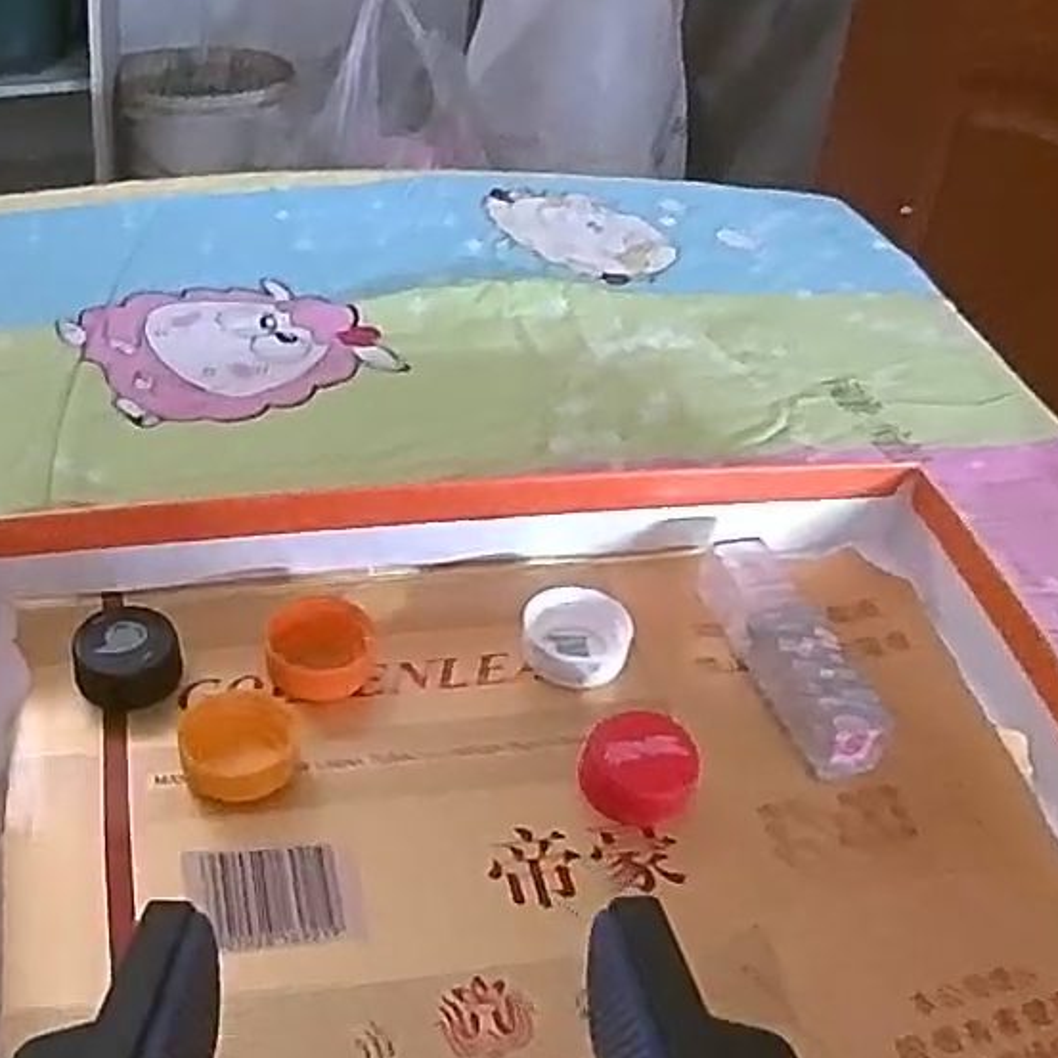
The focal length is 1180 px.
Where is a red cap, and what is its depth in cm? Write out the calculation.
Pixel: (639, 762)
Edge pixels: (578, 768), (699, 768)
Apparent size = 699 - 578 = 121 px
Physical size: about 3.1 cm
Distance = focal length * physical size / apparent size = 1180 * 3.1 / 121 = 30.2 cm
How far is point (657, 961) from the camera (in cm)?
10.6
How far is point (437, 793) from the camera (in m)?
0.292
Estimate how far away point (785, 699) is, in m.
0.313
